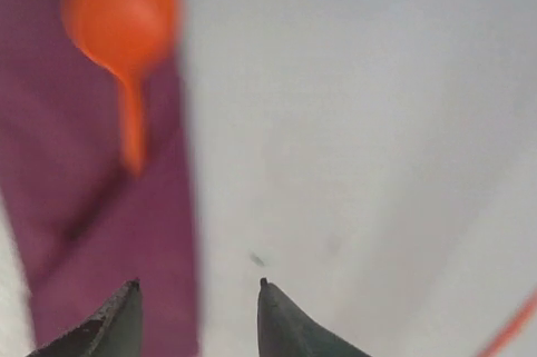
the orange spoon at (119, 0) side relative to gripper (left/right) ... Left
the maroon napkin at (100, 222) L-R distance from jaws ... Left by 2 in
